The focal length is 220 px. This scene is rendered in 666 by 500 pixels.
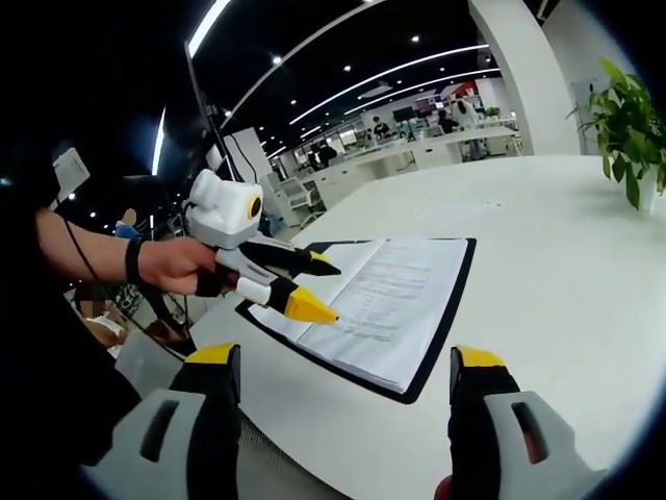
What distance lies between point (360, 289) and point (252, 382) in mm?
238

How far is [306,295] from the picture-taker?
202 millimetres

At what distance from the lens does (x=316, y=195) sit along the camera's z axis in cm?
341.8

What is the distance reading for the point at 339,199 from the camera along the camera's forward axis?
2974mm

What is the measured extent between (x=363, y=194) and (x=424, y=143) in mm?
1918

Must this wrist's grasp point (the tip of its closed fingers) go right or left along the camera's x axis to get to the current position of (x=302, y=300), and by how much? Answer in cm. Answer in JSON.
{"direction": "left", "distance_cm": 3.9}

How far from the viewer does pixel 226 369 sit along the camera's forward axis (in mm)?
107

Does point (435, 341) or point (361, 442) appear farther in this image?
point (435, 341)

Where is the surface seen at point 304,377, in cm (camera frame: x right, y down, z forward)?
(-4.9, 16.3, 25.8)

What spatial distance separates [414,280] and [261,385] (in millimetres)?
285

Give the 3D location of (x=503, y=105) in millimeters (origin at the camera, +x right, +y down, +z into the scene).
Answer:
(4842, -4469, 4075)

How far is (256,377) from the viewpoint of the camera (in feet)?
0.927

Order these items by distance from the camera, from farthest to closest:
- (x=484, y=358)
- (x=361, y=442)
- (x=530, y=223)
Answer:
1. (x=530, y=223)
2. (x=361, y=442)
3. (x=484, y=358)

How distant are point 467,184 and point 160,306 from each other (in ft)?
8.531

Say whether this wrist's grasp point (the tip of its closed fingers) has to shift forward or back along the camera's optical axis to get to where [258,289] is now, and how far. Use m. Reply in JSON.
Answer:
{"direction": "forward", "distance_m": 0.064}

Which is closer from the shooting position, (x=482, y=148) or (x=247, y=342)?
(x=247, y=342)

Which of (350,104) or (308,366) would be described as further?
(350,104)

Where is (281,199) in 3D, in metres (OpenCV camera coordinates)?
(-1.034, -0.954, 3.618)

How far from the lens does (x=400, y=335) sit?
0.250 meters

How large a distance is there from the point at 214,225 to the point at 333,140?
596.8 cm

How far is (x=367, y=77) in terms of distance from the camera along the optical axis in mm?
3964

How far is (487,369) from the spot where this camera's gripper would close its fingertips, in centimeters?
8.5

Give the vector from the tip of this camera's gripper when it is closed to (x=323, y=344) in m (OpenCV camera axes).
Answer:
(-0.030, 0.063, 0.164)

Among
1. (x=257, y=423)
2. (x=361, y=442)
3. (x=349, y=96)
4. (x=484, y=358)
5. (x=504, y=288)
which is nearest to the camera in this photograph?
(x=484, y=358)

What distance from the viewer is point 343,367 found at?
0.246m

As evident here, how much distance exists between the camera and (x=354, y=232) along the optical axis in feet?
2.078

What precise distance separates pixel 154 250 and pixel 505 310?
0.432m
